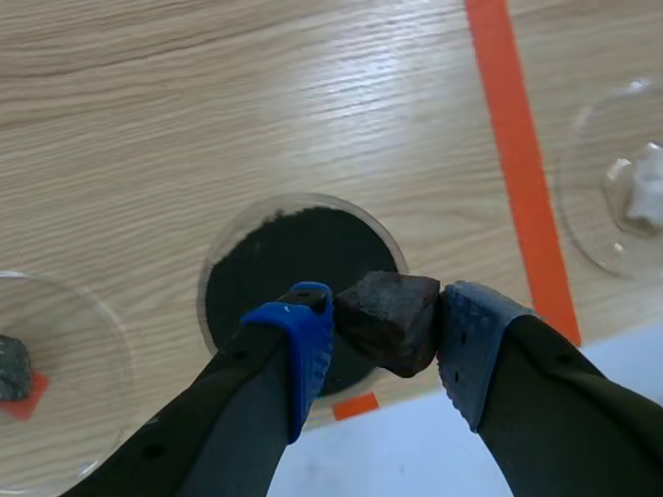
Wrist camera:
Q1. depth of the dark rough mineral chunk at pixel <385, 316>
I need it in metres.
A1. That's 0.134 metres.

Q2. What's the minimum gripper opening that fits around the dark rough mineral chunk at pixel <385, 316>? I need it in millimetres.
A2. It's about 30 millimetres across.

